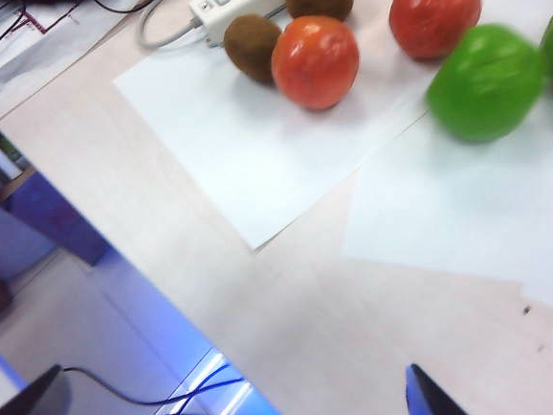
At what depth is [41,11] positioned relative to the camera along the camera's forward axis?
565mm

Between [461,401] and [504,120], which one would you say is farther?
[504,120]

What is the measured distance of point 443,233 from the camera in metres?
0.319

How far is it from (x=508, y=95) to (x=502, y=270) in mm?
120

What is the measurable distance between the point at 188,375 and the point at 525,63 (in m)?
1.041

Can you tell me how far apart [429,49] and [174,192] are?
0.257m

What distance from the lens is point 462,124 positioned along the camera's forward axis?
1.089ft

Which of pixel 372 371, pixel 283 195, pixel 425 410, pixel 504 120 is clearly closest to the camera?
pixel 425 410

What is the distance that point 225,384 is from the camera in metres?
1.074

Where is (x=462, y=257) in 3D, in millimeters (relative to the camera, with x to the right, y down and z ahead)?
(130, 35, 307)

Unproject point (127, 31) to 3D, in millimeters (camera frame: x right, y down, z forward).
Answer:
(-188, -223, 550)

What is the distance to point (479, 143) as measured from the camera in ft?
1.143

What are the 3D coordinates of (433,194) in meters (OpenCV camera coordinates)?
(0.121, -0.010, 0.336)

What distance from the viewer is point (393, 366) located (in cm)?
28.3

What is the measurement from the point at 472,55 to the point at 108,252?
126.6cm

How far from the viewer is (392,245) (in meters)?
0.323

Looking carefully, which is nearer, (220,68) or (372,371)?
(372,371)

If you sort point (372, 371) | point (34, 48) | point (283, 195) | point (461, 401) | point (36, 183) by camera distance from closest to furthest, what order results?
point (461, 401)
point (372, 371)
point (283, 195)
point (34, 48)
point (36, 183)

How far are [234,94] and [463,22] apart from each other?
0.219 metres

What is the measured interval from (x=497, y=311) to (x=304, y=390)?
13.5 cm

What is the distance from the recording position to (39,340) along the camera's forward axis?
1.260 metres

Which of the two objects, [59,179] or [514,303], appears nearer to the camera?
[514,303]

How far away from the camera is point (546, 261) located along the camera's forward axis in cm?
29.2
